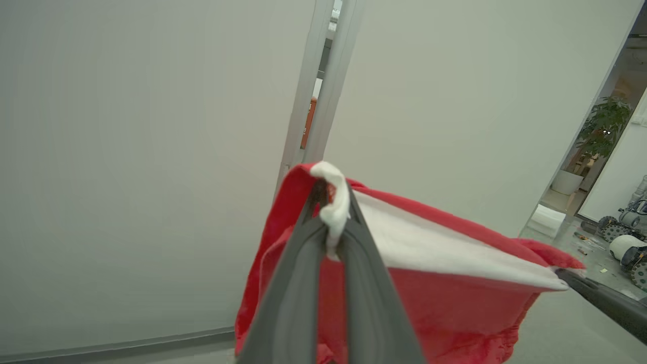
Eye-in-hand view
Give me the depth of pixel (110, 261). 0.412 m.
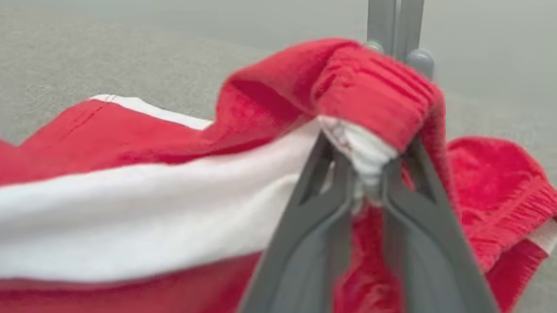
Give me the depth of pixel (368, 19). 0.661 m.
